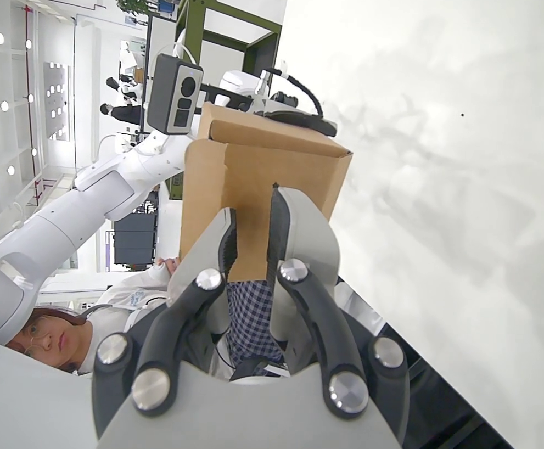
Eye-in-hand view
Operator: Tell me how much more distant the spot at pixel column 493, row 372 is than the spot at pixel column 217, row 169. In centimeters, please. Round it.
Robot: The spot at pixel column 493, row 372 is farther by 12 cm.
Operator: How far back from the lens is the spot at pixel column 179, row 138, in centimeters? Round it.
Robot: Approximately 38 cm.
Operator: From the camera, how far is the spot at pixel column 43, row 278, in centimeters? Round it.
Robot: 39 cm, roughly.
Operator: Q: distance between the spot at pixel column 160, row 112 and the spot at pixel column 217, row 169, in centimeters? Round it.
Robot: Roughly 15 cm in a straight line.
